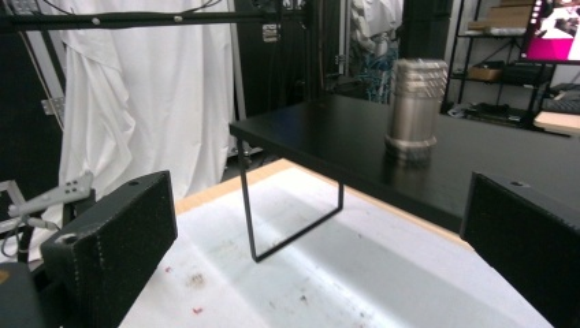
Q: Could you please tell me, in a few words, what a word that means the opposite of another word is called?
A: It's called an antonym.
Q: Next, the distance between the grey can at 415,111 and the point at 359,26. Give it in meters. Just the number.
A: 2.60
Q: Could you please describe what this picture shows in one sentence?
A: A robot gripper's two dark fingers are open in front of a low black table with a metallic cylinder on it, with white curtains and cluttered shelving in the background.
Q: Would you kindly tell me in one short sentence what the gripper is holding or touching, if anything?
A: The gripper doesn't appear to be holding anything.
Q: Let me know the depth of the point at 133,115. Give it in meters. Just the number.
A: 1.59
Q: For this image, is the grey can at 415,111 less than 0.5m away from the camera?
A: Yep
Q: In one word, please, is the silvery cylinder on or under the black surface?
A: On
